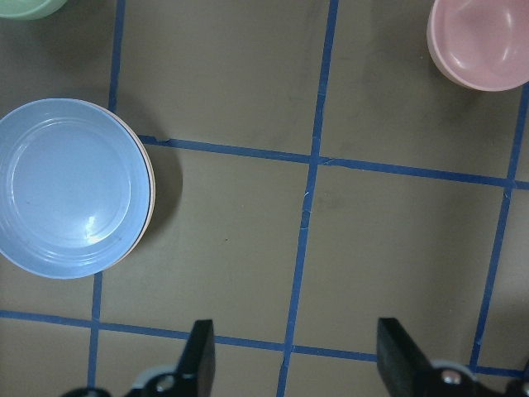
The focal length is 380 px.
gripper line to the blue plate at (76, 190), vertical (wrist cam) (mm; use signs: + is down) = -34
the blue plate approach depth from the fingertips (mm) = 305
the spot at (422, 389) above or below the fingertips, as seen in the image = below
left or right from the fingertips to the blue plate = left
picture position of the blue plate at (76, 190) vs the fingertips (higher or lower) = higher
